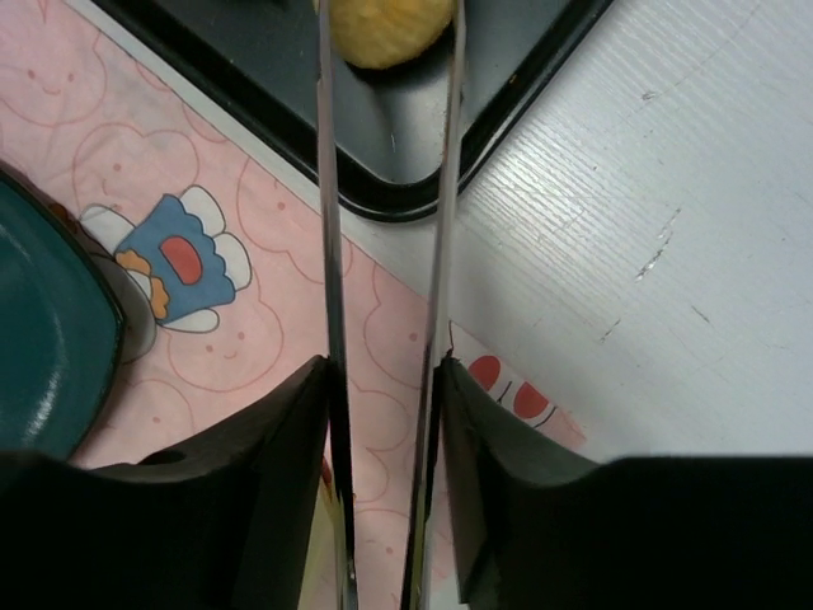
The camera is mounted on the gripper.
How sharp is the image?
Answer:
It is a little soft and grainy, but the main things are easy to make out.
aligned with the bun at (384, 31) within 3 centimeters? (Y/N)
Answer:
N.
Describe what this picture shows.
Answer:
A gripper with two long, thin fingers reaches over a table with a pink cartoon-print cloth, a dark tray holding a round yellowish item, and part of a dark green dish.
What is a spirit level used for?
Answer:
Checking whether a surface is level
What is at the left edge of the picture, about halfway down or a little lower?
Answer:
It is part of a dark green dish or plate with a smooth, shiny surface.
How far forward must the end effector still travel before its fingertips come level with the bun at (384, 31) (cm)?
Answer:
12.4 centimeters.
